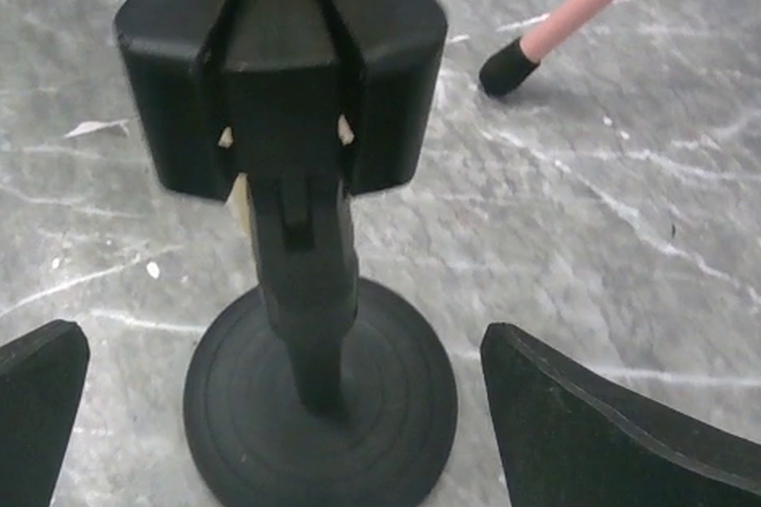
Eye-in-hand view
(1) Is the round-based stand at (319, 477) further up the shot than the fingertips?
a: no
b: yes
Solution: a
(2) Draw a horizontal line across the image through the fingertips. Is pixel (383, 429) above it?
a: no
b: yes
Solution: a
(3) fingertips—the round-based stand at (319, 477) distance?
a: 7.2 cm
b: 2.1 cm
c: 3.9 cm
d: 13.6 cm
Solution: d
